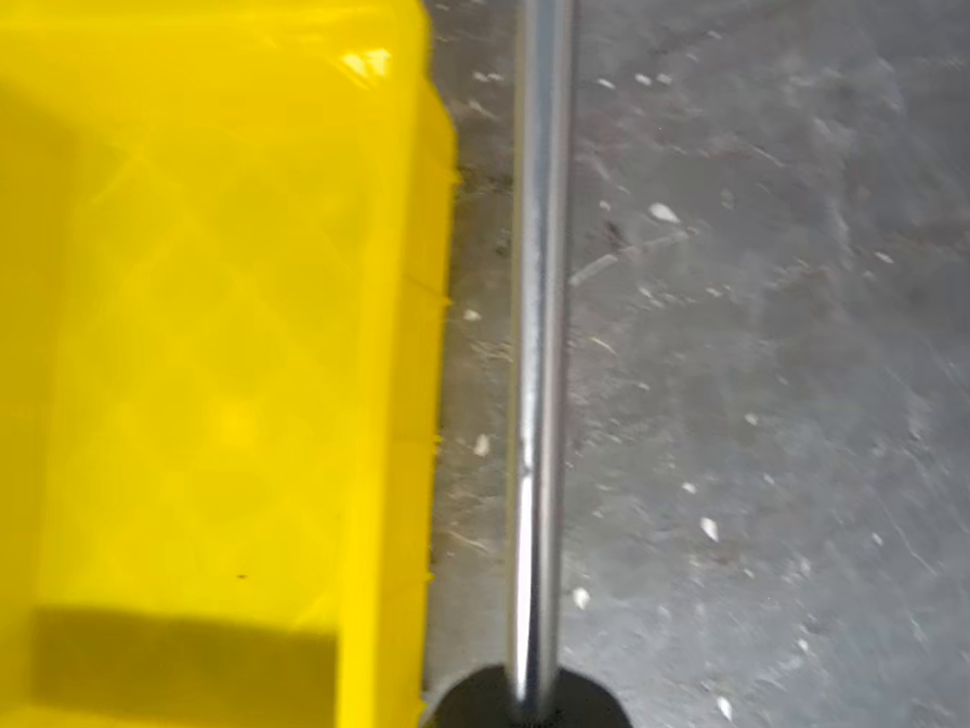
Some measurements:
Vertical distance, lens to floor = 26 centimetres
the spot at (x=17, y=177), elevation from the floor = 3 centimetres
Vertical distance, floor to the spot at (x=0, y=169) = 4 centimetres
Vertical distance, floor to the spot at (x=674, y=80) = 0 centimetres
